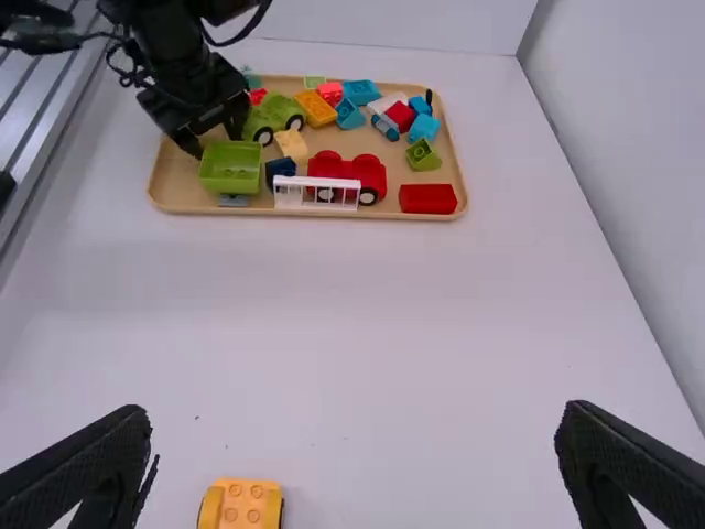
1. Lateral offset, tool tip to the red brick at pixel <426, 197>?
Relative to the jaws, the side-to-side position of the red brick at pixel <426, 197> is 8.3 centimeters right.
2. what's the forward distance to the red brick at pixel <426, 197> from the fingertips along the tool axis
For the fingertips to be even with the red brick at pixel <426, 197>, the arm must advance 42.7 centimeters.
